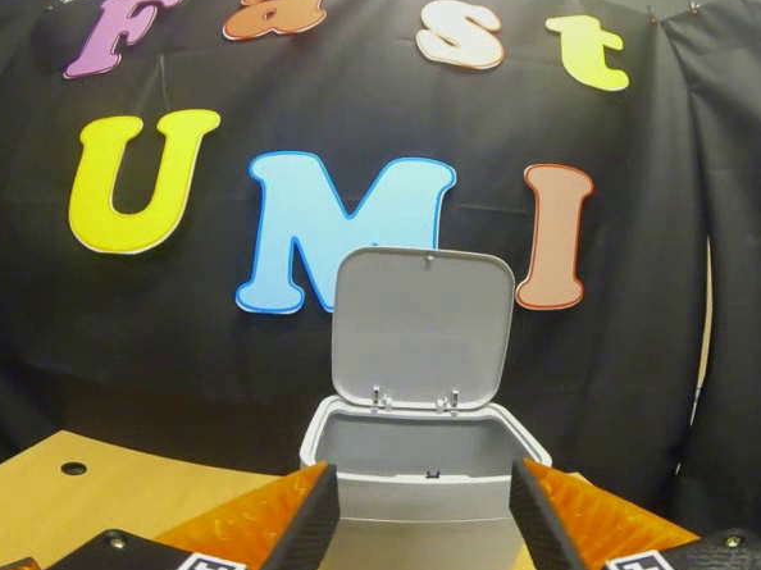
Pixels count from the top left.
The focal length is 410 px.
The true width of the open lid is 19 cm.
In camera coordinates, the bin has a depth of 25 cm.
